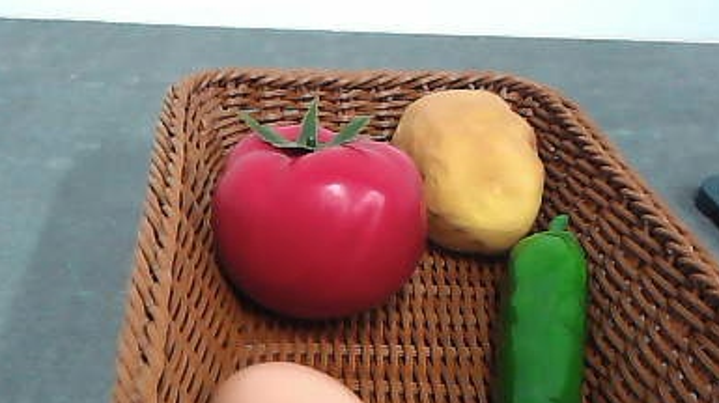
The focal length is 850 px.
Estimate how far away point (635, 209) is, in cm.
32.2
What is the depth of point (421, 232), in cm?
32.9
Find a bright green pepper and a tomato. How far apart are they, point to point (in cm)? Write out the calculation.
Bright green pepper: at (542, 305), depth ≈ 30.6 cm
Tomato: at (318, 217), depth ≈ 30.2 cm
Gap across the image ≈ 8.7 cm
Depth gap = 30.6 − 30.2 = 0.4 cm
Total distance = √(gap across the image² + depth gap²) = √(8.7² + 0.4²) = 8.7 cm
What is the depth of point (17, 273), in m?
0.378
